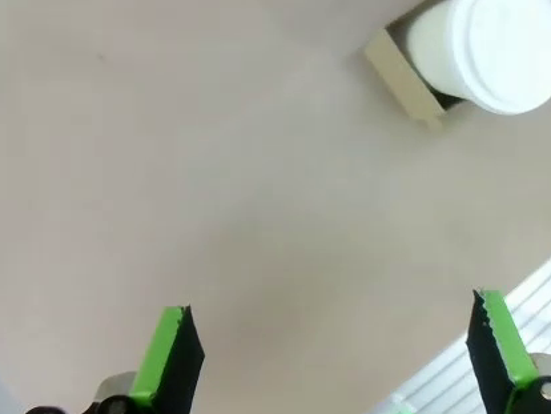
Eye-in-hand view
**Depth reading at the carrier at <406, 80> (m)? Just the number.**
0.367

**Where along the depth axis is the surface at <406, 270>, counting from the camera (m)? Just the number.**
0.454

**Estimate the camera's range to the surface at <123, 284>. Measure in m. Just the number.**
0.454

